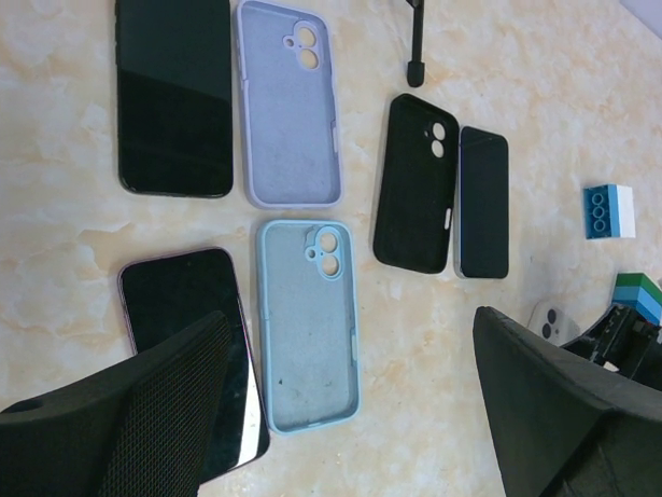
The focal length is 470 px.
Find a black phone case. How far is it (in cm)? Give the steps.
Location: (420, 175)
Edge pixels: (407, 268), (428, 103)
Size in pixels = √((428 - 407)² + (268 - 103)²) = 166 px
Actual size ≈ 15.3 cm
Distance from the camera = focal length · actual size / size in pixels = 470 · 15.3 / 166 = 43.3 cm
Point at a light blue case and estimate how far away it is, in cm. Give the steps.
Location: (309, 309)
Edge pixels: (304, 220), (313, 427)
Size in pixels = √((313 - 304)² + (427 - 220)²) = 207 px
Actual size ≈ 15.3 cm
Distance from the camera = focal length · actual size / size in pixels = 470 · 15.3 / 207 = 34.7 cm
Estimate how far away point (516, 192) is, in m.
0.497
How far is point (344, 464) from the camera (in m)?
0.360
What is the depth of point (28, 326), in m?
0.254
